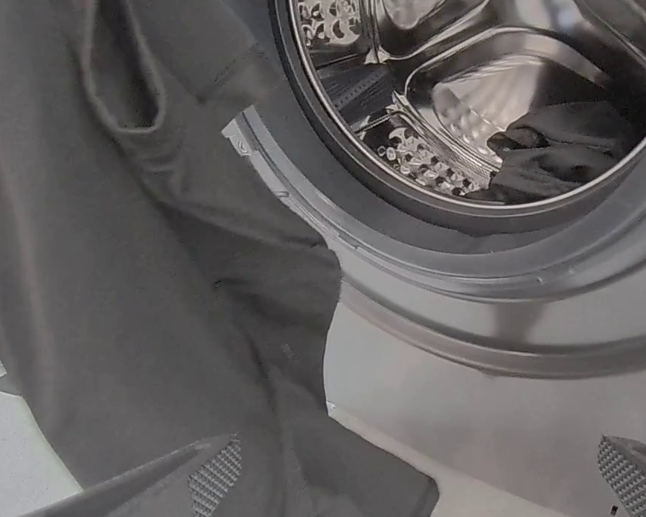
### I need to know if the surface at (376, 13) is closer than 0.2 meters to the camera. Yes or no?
no

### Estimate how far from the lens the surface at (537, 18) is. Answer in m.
0.326 meters

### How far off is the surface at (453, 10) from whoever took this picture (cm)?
39.4 centimeters

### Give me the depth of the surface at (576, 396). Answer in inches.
8.1 inches

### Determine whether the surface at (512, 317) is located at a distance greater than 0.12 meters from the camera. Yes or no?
yes

